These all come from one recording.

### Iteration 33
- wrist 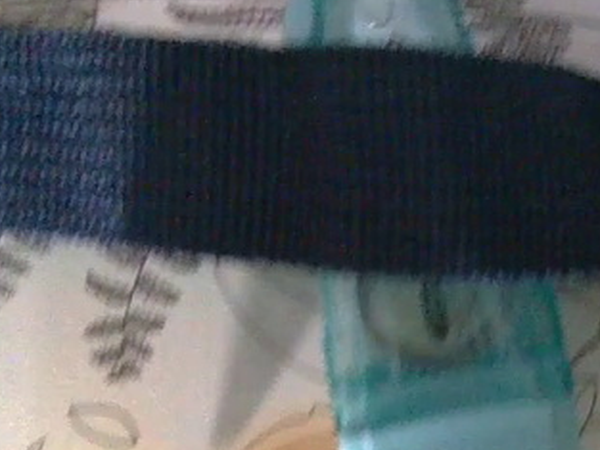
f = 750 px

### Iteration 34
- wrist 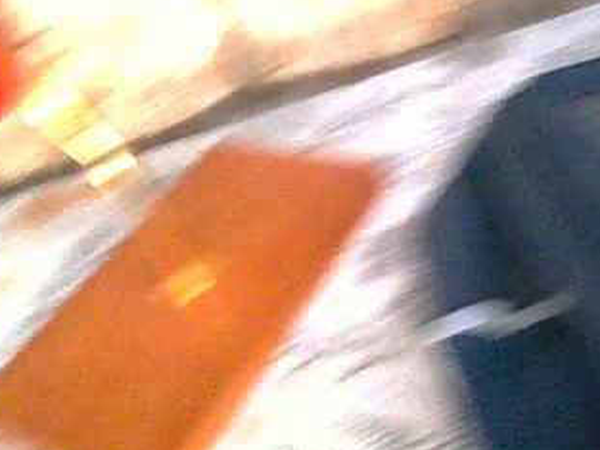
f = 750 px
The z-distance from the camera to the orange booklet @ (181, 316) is 376 millimetres.
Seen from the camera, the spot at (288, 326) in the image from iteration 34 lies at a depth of 364 millimetres.
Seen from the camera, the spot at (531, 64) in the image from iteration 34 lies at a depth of 477 millimetres.
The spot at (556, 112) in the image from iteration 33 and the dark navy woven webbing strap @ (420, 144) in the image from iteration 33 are 18 millimetres apart.
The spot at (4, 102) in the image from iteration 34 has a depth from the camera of 270 millimetres.
